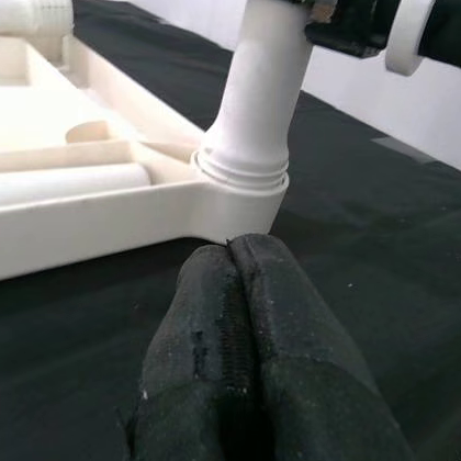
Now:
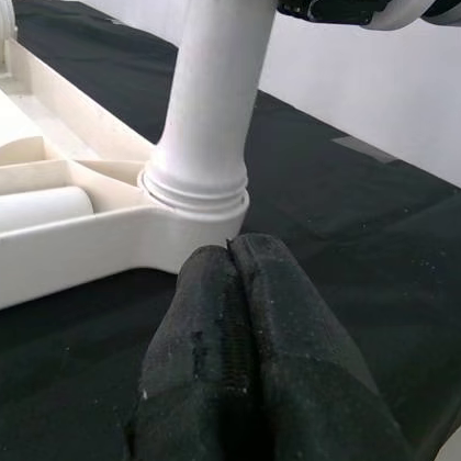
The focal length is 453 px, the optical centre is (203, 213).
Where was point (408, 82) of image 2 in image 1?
[451, 85]
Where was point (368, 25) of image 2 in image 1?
moved
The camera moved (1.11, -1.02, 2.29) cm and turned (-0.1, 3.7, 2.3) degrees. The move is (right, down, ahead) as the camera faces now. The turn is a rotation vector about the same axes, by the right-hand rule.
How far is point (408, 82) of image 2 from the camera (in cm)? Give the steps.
In image 1: (451, 85)
Lens distortion: small
Without the rotation = (451, 85) rotated by (0.1, -3.7, -2.3) degrees = (409, 79)
Parallax in y = 79 − 82 = -3 px, too small to triangulate
Depth by eye ≈ 45.1 cm
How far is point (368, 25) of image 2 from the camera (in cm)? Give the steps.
In image 1: it moved, so can't triangulate
Depth by eye ≈ 20.3 cm
